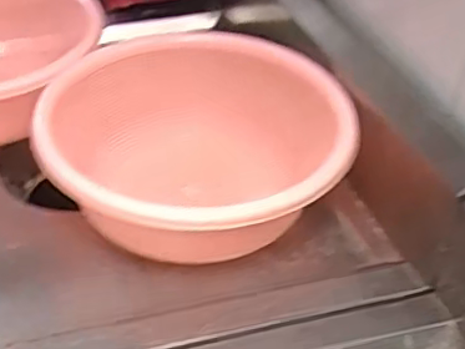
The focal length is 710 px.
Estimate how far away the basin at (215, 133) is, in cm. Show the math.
Edges: (30, 148), (358, 148)
True span ≈ 38.9 cm
Span in the image = 358 - 30 = 328 px
Depth = focal length * true span / span in the image = 710 * 38.9 / 328 = 84.2 cm
